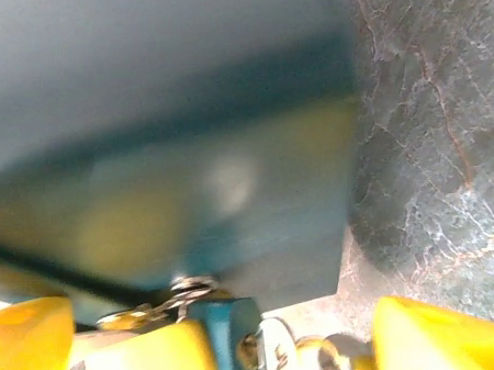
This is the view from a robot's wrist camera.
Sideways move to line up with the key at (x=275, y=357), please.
0.012 m to the right
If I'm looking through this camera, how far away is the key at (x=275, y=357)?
0.100 m
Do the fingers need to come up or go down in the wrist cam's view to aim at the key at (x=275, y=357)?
down
